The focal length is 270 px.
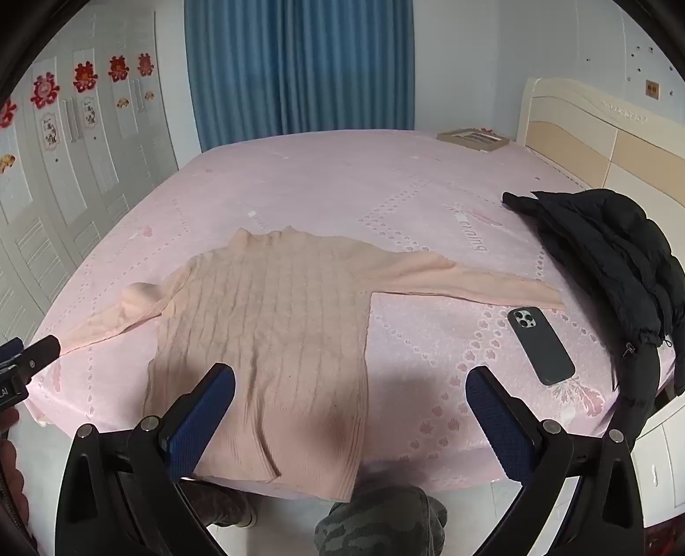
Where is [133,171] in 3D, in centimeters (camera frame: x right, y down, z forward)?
(-171.5, -88.9, 160.5)

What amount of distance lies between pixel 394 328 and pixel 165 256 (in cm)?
58.8

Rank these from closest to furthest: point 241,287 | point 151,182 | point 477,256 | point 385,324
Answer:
point 385,324 < point 241,287 < point 477,256 < point 151,182

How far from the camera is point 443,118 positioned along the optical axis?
196.3 centimetres

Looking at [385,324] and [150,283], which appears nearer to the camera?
[385,324]

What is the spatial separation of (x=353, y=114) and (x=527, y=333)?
2.215 meters

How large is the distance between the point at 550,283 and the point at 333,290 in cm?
44.9

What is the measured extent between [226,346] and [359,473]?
25.4 cm

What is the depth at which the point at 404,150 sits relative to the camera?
1.143 meters

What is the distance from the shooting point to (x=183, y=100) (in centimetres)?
183.0

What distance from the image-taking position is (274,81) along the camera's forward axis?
1774mm

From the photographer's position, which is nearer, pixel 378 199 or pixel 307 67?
pixel 378 199

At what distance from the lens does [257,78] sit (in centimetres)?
174.1

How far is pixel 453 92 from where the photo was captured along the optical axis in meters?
1.794

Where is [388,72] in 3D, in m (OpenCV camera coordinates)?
(0.357, -1.668, 1.714)

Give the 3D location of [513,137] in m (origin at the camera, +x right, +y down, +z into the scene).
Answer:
(1.347, -1.146, 1.632)

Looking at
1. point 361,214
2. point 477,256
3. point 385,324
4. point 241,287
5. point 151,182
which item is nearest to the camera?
point 385,324

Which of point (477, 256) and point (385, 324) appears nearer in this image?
point (385, 324)

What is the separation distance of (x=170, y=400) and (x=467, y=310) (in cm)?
48.0

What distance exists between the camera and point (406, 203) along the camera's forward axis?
712 mm

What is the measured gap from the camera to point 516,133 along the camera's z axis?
5.182ft

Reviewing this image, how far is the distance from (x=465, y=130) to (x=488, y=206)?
1.314 metres

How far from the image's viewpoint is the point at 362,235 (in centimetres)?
59.2
